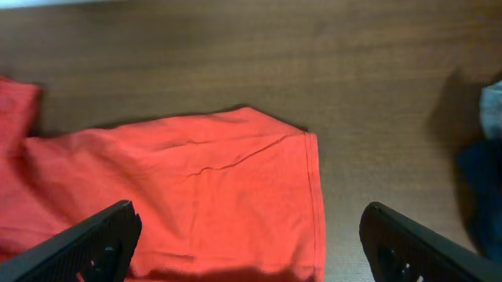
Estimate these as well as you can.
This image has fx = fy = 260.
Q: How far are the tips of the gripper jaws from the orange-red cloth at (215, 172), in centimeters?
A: 23.4 cm
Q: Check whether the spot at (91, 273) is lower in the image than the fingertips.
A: yes
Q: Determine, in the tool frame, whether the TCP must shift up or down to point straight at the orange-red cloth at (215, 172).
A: down
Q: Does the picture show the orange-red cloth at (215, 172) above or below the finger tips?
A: above
